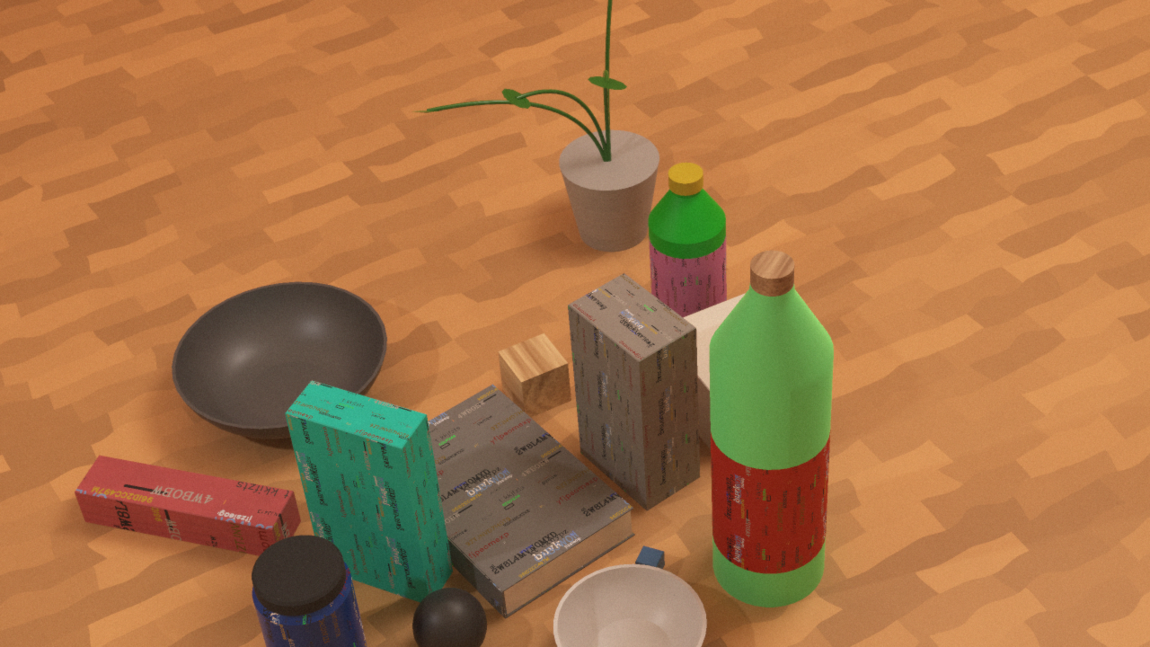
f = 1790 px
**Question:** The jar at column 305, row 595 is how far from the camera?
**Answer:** 1.28 m

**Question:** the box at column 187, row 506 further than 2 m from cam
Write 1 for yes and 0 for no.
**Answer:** 0

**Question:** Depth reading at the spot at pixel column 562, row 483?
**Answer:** 1.46 m

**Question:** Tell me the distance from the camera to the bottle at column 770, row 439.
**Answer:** 1.27 m

